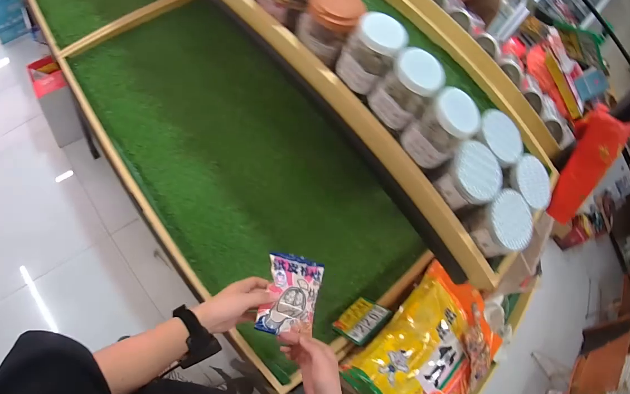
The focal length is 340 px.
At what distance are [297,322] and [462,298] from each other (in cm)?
55.2

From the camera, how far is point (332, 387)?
449mm

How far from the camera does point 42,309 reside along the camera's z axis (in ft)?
3.126

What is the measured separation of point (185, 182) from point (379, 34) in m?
0.620

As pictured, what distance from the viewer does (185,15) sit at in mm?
946

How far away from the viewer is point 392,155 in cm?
55.0

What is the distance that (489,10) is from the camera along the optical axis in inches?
40.10

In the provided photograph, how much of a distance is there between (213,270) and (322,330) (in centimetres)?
32.7

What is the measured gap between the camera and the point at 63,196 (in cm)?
122.5

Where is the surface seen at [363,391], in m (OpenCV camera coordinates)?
(0.130, 0.427, 0.673)

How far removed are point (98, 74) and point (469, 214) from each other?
3.496ft

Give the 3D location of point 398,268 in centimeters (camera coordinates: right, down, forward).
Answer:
(23.9, 19.9, 92.8)

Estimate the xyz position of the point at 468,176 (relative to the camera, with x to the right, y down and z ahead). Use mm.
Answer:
(236, -26, 483)

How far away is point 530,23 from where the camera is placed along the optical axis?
3.000m

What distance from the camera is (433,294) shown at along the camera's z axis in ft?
2.667

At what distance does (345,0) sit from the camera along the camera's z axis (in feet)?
1.628

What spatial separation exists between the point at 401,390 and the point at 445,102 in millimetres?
600

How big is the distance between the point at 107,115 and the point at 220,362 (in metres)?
0.999
